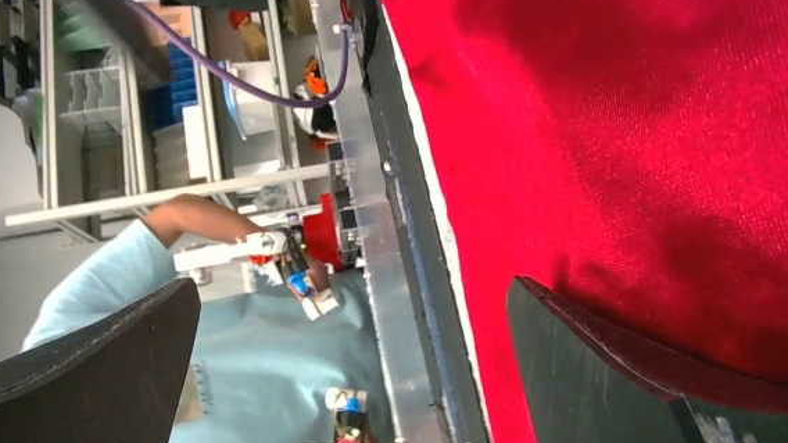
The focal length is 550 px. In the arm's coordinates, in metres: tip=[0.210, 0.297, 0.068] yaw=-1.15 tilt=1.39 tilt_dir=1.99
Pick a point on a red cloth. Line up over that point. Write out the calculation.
Red cloth: at (605, 35)
Going straight down, the gripper lands at: (536, 259)
Offset right in the picture ≈ -0.004 m
Offset up in the picture ≈ 0.069 m
Picture right, in the arm's axes = (cos(yaw), sin(yaw)) = (cos(-1.15), sin(-1.15)) = (0.408, -0.913)
Picture up, in the arm's axes = (-sin(yaw), cos(yaw)) = (0.913, 0.408)
Move = offset right * picture right + offset up * picture up = -0.004 * (0.408, -0.913) + 0.069 * (0.913, 0.408) = (0.061, 0.032) m
New position = tip + move = (0.210, 0.297) + (0.061, 0.032) = (0.271, 0.329) m
Length of the move = sqrt(0.061^2 + 0.032^2) = 0.069 m
Lined up to begin with (within 0.02 m)? 0.069 >= 0.02, so no
